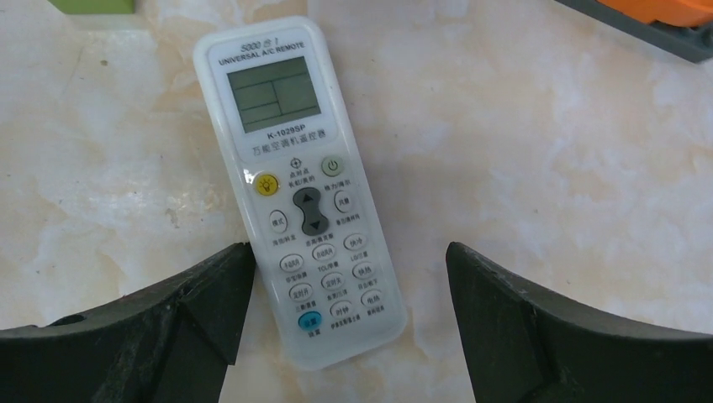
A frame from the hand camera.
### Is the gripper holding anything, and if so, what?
It doesn't seem to be gripping anything; its fingers are open, with the left one close to or touching the remote's edge.

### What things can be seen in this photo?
A remote control, two black gripper fingers, parts of green and orange objects

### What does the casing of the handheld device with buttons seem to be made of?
Plastic

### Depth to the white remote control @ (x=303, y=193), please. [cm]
13.3 centimeters

